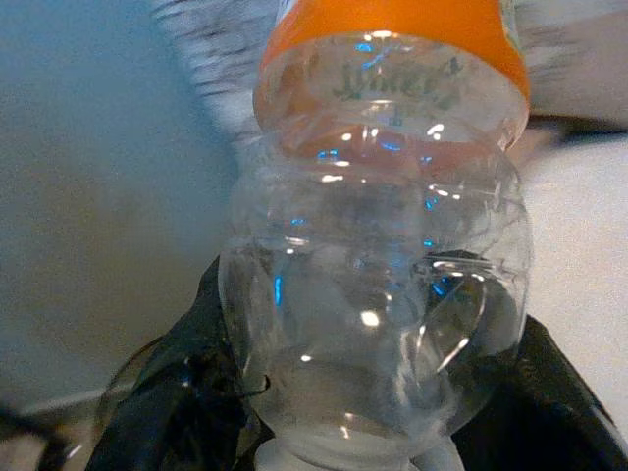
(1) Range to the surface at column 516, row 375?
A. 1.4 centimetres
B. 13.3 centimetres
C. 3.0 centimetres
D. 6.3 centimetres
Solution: D
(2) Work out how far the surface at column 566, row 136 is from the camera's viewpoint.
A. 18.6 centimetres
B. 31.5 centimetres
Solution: B
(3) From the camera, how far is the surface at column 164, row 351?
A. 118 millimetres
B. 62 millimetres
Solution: B
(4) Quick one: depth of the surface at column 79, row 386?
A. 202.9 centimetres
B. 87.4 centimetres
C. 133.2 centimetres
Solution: B
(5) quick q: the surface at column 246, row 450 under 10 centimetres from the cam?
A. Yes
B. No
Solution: A
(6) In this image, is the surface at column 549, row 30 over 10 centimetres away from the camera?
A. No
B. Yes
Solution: B
